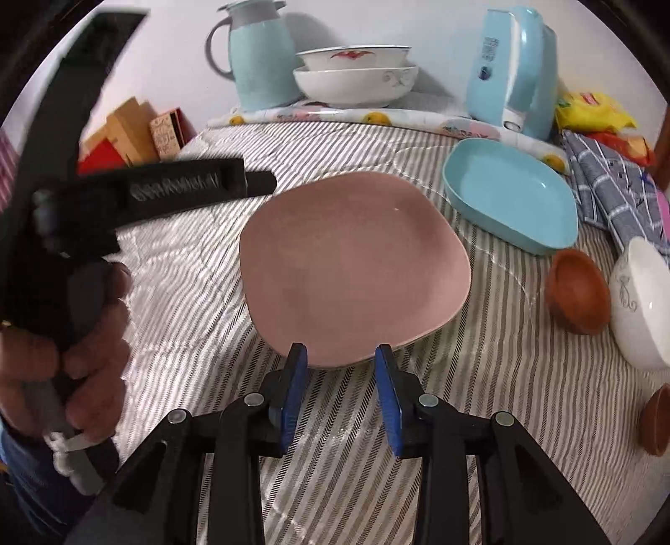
The spot at x=225, y=265 lies at roughly 214 mm from the camera.
The depth of the spot at x=350, y=311 is 162 mm.
The range from the camera to the spot at x=398, y=413 is 73 mm.
The spot at x=148, y=135 lies at roughly 579 mm from the camera.
In this image, the depth of the spot at x=450, y=317 is roughly 139 mm.
From where the picture was taken, the spot at x=472, y=146 is about 228 mm away.
The spot at x=408, y=242 appears at a camera distance of 181 mm.
